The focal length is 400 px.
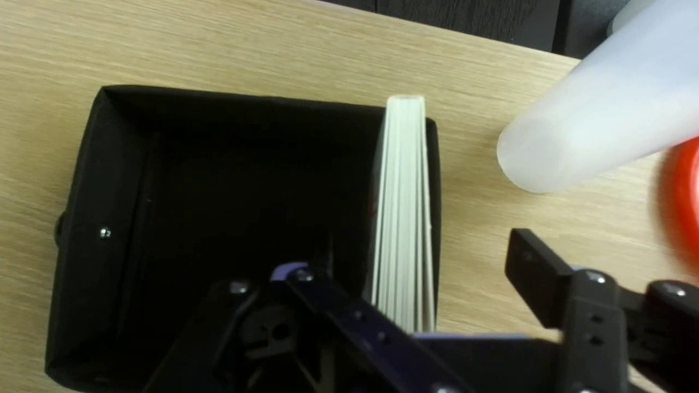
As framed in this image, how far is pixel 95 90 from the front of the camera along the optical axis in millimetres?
263

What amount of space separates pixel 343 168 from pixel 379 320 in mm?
166

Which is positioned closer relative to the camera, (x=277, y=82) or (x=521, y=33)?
(x=277, y=82)

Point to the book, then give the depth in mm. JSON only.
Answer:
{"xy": [403, 218], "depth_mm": 142}

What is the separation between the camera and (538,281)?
0.452 ft

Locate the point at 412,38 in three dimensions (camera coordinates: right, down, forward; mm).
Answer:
(43, -109, 273)

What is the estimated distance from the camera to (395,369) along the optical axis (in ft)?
0.245

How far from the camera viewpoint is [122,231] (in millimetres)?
227

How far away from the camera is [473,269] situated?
0.251 meters

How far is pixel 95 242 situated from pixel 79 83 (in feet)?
0.409

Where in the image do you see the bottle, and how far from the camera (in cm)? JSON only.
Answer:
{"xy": [606, 103], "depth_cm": 16.1}

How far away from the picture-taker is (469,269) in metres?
0.251

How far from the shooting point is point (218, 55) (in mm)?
269

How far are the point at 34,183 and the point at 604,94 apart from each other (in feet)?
1.037

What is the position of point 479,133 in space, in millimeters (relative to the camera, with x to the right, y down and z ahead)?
(86, -43, 265)

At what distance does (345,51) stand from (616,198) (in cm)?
20.2

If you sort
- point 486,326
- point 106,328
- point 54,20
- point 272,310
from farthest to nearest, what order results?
point 54,20
point 486,326
point 106,328
point 272,310

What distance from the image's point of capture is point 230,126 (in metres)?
0.223

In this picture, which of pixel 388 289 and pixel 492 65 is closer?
pixel 388 289
